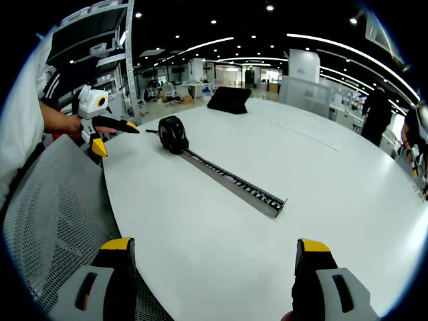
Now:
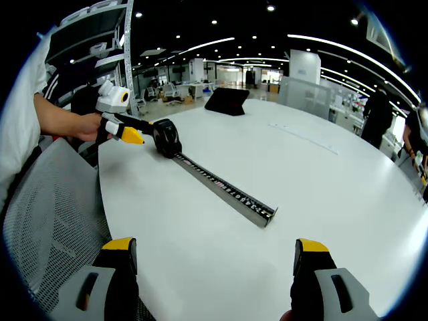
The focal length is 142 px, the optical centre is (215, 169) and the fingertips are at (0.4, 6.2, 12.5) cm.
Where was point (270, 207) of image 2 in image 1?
[280, 198]
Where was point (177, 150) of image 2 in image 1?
[184, 146]
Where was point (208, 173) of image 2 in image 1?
[217, 168]
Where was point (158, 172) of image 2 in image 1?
[166, 167]
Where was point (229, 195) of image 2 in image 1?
[239, 188]
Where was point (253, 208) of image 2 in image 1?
[264, 200]
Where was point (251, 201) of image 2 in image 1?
[261, 193]
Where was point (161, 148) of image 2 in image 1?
[168, 144]
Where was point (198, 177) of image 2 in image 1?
[207, 172]
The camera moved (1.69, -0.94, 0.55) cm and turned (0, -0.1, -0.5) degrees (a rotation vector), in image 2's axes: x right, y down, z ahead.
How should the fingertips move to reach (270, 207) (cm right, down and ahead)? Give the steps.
In image 1: (280, 198)
Lens distortion: small
With the camera's turn undone = (280, 198) rotated by (0, 0.1, 0.5) degrees = (280, 199)
Parallax in x = 280 − 270 = 10 px
Pixels from centre = 280 − 215 = 65 px
Depth = (focal length × move right − pixels from centre × move ahead) / parallax = (142 × 1.69 − 65 × 0.55) / 10 = (239.98 − 35.75) / 10 = 204.23 / 10 = 20.4 cm
Right of the camera ≈ 8.6 cm
Down from the camera ≈ 5.9 cm
Offset = (right, down, depth) − fingertips = (8.6, 5.9, 20.4) − (0.4, 6.2, 12.5) = (8.2, -0.3, 7.9) cm
If I closed now, would that point be between the fingertips? no
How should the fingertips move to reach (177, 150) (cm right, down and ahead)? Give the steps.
In image 1: (184, 146)
Lens distortion: small
With the camera's turn undone = (184, 146) rotated by (0, 0.1, 0.5) degrees = (184, 146)
Parallax in x = 184 − 177 = 7 px, too small to triangulate
Estimated depth ≈ 31.9 cm
Right of the camera ≈ -8.9 cm
Down from the camera ≈ -4.5 cm
Offset = (right, down, depth) − fingertips = (-8.9, -4.5, 31.9) − (0.4, 6.2, 12.5) = (-9.3, -10.7, 19.4) cm
If I closed now, would that point be between the fingertips? no
